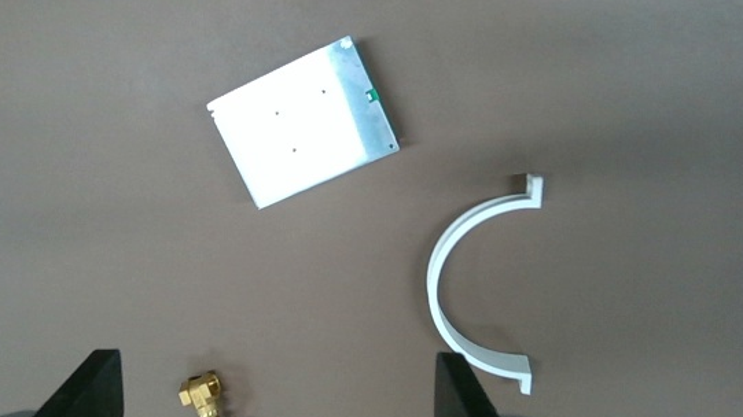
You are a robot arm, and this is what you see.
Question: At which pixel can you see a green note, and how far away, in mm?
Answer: green note not found

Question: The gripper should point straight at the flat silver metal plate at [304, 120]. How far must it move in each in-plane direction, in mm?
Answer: right by 4 millimetres; up by 87 millimetres

